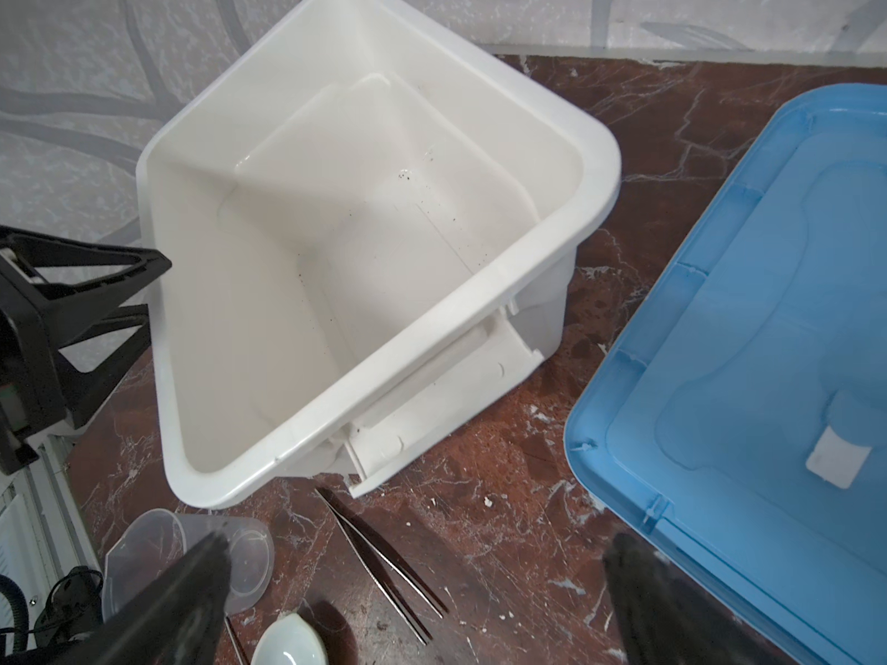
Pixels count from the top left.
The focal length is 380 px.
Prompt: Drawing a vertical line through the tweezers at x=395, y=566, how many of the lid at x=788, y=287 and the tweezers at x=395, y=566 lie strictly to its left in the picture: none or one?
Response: none

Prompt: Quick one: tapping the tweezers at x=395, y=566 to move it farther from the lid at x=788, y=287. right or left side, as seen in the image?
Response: right

